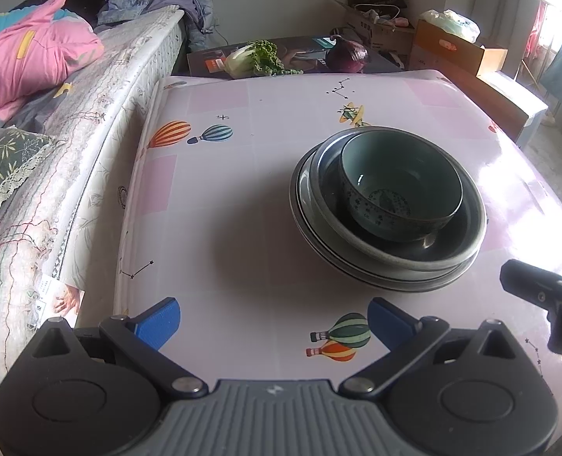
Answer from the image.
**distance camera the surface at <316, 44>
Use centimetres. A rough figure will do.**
75

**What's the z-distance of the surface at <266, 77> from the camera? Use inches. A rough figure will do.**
19

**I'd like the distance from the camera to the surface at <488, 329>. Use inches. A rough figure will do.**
3

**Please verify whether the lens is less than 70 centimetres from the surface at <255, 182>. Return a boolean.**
True

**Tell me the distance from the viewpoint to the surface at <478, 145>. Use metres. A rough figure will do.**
0.38

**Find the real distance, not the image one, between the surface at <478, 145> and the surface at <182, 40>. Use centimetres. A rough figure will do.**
146

